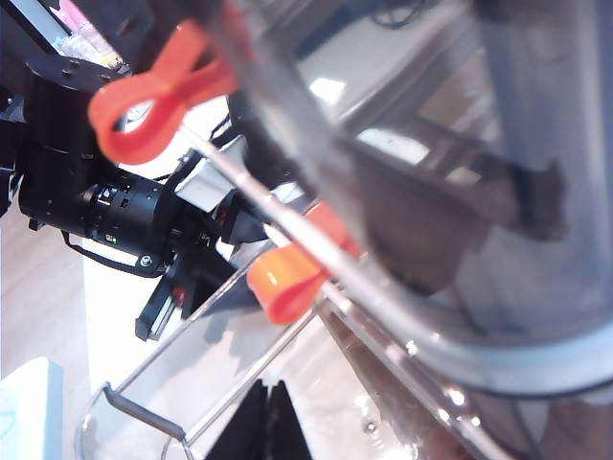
How far is point (x=159, y=106) from me, looking through this camera? I need it in centimeters. Just the number. -> 6.8
At what distance from the camera does point (x=112, y=177) appear? I need it in centimeters. Just the number. -> 31.2
Which lies at a shorter distance from the camera: point (x=287, y=442) or point (x=16, y=392)? -> point (x=287, y=442)
Tell me how far it is between point (x=342, y=358) and point (x=159, y=106). I need it in centimeters. Just the number. -> 24.5
